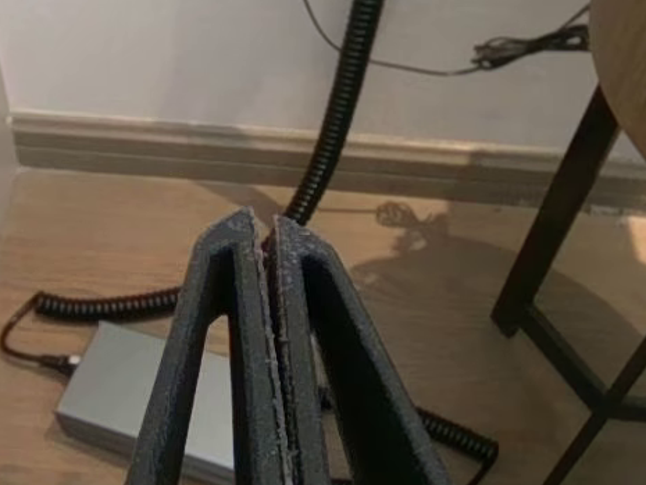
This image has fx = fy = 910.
Taking pixel [4, 359] as the closer one, how much farther is pixel [243, 163] (cm)? Tell me briefly.
by 14.2 centimetres
Please compute the straight-line distance between pixel [172, 11] and pixel [509, 480]. I need it in cm. Tell me briefly.
Around 50.9 centimetres, point to point.
Compute the depth of pixel [484, 86] in camera coordinates. I need it in cm. Tell me briefly.
Around 88.9 centimetres.
Find the depth of pixel [509, 480]. I need it in cm. Tell me briefly.
I'd say 80.1 centimetres.
How much distance separates the camera from pixel [22, 482] (cm)? Tell me briefly.
Maybe 74.8 centimetres.
If you measured straight from pixel [22, 482] to pixel [243, 163] with a ruler, what would you get (cm)? Tell me briefly.
It comes to 40.1 centimetres.
How far away does pixel [172, 11] sit from the point where this was shot (cm)? Tell me briefly.
Its depth is about 81.9 centimetres.
